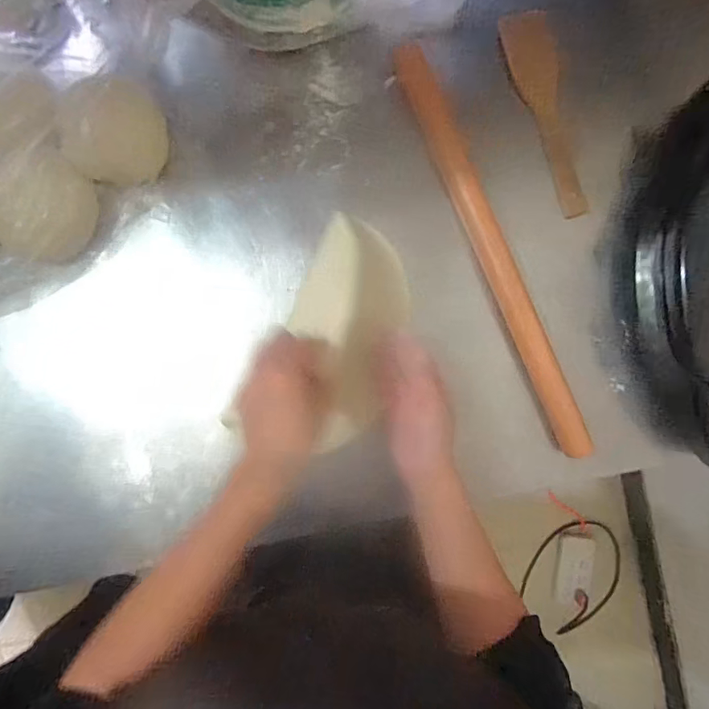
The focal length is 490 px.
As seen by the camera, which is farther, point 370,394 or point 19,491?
point 19,491

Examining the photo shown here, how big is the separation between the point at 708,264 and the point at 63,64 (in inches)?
26.58

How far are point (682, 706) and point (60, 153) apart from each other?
71.19 inches

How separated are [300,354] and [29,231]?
0.343 metres

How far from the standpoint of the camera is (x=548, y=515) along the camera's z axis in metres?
1.327

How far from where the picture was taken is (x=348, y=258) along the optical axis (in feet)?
1.660

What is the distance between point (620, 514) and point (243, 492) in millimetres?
1300

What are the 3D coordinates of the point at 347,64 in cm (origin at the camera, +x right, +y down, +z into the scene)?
(-0.8, -33.3, 55.8)

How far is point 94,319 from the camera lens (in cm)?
58.0

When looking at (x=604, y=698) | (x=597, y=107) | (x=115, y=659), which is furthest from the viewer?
(x=604, y=698)

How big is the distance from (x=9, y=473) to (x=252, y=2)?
1.930ft

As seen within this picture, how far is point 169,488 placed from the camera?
0.567 meters

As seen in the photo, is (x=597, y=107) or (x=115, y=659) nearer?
(x=115, y=659)

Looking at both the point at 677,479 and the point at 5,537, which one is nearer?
the point at 5,537

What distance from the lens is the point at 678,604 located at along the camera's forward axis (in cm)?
120.3

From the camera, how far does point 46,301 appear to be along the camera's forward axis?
1.838ft

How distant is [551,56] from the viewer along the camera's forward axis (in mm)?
547

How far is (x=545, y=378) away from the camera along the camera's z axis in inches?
21.25

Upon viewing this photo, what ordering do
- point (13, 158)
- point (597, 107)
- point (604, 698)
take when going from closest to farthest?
point (13, 158)
point (597, 107)
point (604, 698)

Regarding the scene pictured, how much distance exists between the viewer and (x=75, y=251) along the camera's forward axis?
545 mm

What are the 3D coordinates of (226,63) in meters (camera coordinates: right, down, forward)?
(-0.146, -0.332, 0.553)

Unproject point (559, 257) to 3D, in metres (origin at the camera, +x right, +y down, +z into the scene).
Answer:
(0.259, -0.123, 0.616)

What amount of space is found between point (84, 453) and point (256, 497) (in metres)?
0.350
